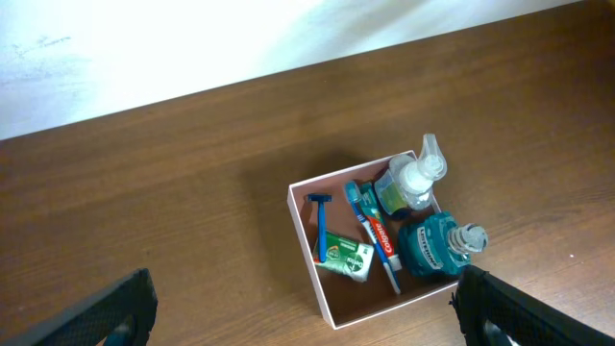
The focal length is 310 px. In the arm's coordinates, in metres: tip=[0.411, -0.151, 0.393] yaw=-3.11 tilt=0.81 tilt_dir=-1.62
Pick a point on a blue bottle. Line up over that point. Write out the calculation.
Blue bottle: pixel (438, 244)
Where the gripper would land: (285, 286)
Error right in the image ≈ 0.187 m
Error up in the image ≈ 0.051 m
Image right, in the arm's axes = (cos(yaw), sin(yaw)) = (cos(-3.11), sin(-3.11)) = (-1.000, -0.032)
Image up, in the arm's axes = (-sin(yaw), cos(yaw)) = (0.032, -1.000)
Move = error right · image right + error up · image up = 0.187 · (-1.000, -0.032) + 0.051 · (0.032, -1.000) = (-0.185, -0.057) m
Goal = tip + move = (0.411, -0.151) + (-0.185, -0.057) = (0.226, -0.208) m
Length of the move = √((-0.185)² + (-0.057)²) = 0.194 m
Lined up already (within 0.02 m)? 0.194 ≥ 0.02, so no
